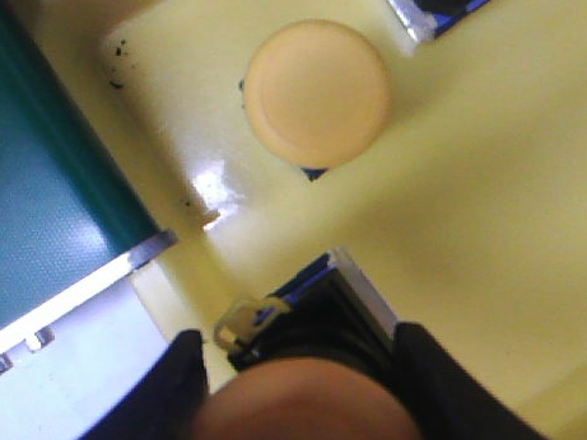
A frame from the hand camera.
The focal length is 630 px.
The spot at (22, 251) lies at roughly 0.170 meters from the camera.
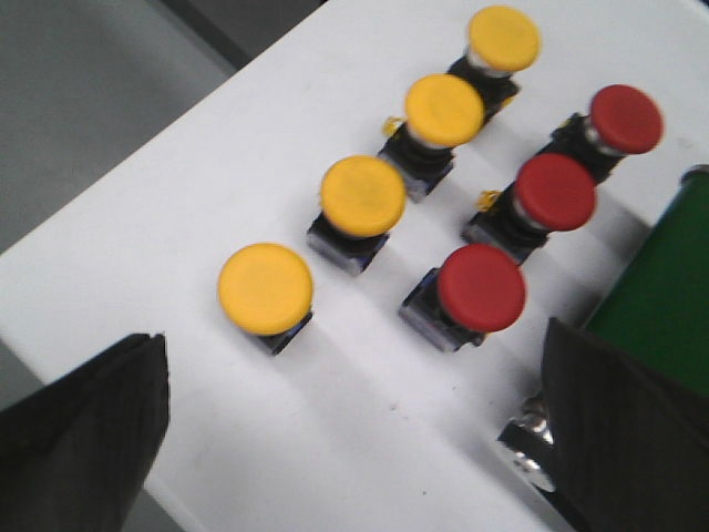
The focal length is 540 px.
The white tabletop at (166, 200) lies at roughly 0.300 meters from the camera.
